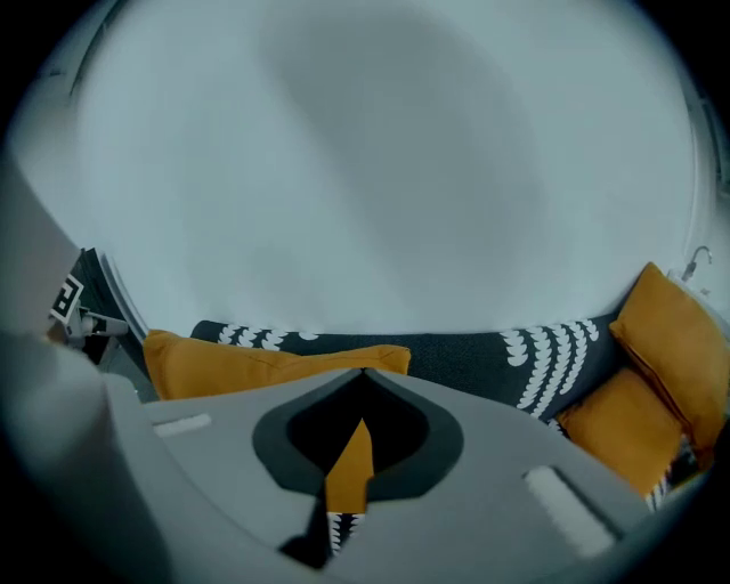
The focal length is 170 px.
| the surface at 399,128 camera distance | 15.6 cm |
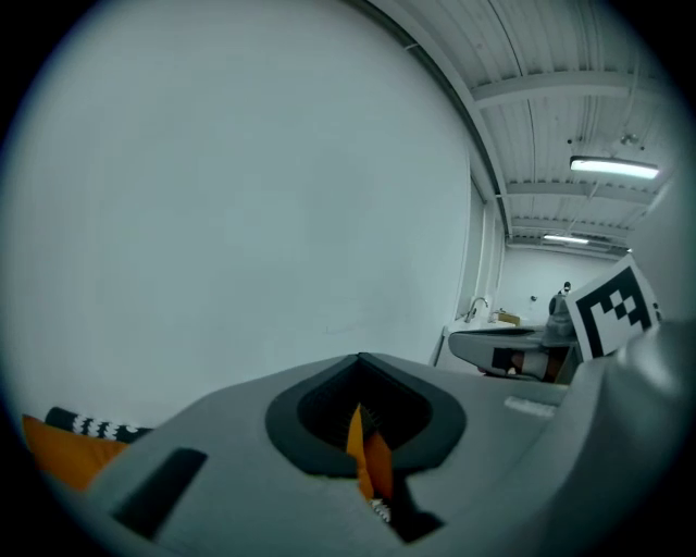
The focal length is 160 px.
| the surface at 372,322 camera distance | 58.0 cm |
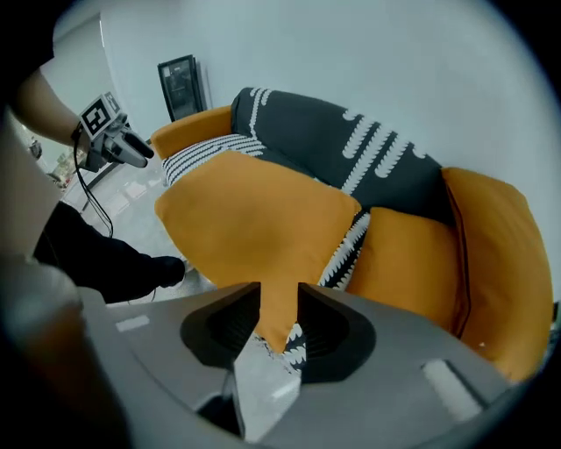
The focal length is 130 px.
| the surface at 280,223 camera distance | 25.5 cm |
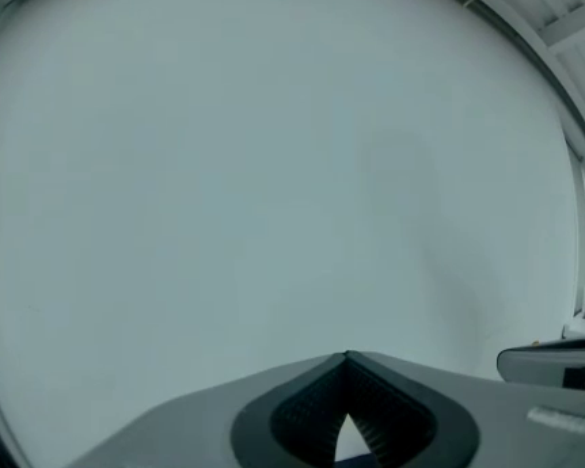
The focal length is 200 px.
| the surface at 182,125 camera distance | 37.1 cm |
